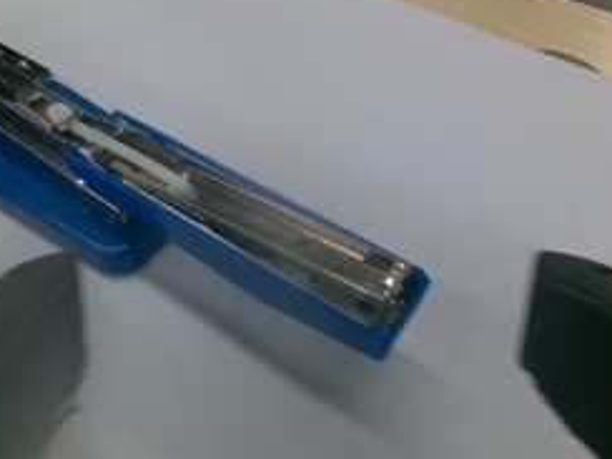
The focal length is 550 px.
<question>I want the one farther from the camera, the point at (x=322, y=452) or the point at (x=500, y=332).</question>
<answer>the point at (x=500, y=332)</answer>
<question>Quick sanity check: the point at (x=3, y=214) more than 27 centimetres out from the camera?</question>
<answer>no</answer>
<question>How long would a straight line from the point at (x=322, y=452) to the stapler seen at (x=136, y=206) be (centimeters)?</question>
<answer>8.7 centimetres</answer>
